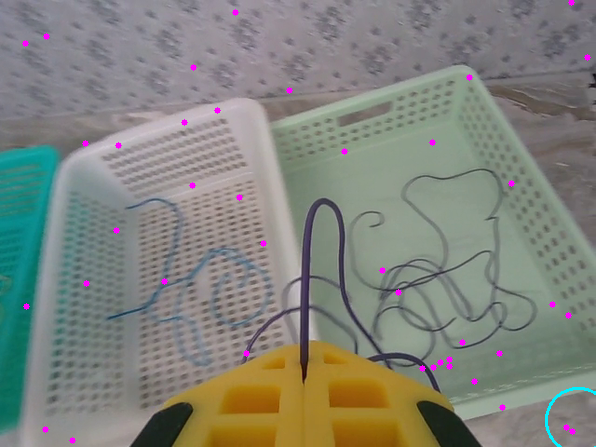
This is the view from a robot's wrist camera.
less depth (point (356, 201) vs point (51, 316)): Point (51, 316).
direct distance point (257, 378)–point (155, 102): 25 inches.
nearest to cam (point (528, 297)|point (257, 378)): Point (257, 378).
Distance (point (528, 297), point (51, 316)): 19 inches.
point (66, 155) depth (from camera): 24 inches.
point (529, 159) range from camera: 14 inches.
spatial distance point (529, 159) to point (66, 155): 26 inches.
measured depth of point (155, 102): 25 inches.
